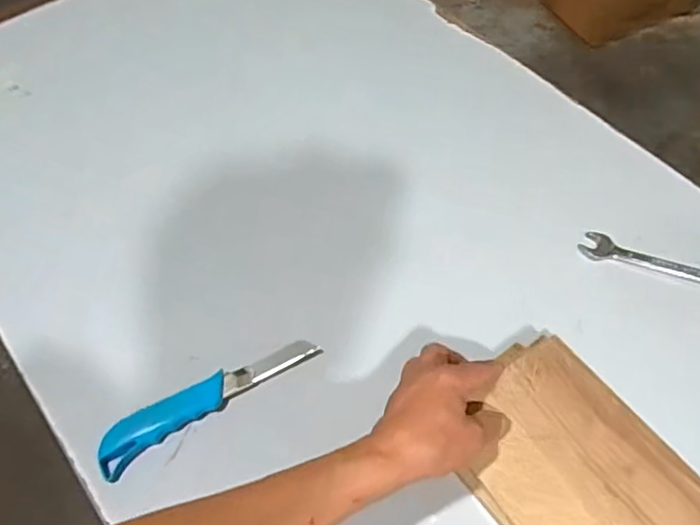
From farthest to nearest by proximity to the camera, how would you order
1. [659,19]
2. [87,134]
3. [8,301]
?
[659,19] > [87,134] > [8,301]

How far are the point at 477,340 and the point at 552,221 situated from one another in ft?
0.597

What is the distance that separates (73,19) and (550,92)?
26.95 inches

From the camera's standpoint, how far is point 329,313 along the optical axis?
76.2 cm

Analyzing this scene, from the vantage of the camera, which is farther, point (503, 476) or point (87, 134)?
point (87, 134)

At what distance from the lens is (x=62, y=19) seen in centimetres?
91.3

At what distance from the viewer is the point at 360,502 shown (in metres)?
0.414

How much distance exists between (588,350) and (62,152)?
691 mm

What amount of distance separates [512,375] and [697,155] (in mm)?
1700

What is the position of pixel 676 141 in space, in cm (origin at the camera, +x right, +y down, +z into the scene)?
(101.8, -37.9, 188.4)

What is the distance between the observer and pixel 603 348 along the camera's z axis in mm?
624

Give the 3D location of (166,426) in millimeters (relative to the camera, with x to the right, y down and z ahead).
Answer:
(-165, 149, 571)

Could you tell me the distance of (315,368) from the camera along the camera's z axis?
61.0cm

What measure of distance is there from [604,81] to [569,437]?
1.954 meters

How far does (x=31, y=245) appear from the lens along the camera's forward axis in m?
0.776

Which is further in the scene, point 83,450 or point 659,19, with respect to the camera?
point 659,19

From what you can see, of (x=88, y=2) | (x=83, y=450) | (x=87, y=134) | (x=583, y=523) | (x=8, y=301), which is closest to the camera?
(x=583, y=523)

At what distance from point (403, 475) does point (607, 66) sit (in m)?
2.179

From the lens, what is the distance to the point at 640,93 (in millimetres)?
2077

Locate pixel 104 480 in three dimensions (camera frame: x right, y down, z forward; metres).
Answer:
(-0.217, 0.193, 0.563)

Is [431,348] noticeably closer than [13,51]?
Yes

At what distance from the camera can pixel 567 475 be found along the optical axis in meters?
0.490

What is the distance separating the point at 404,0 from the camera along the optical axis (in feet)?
3.056
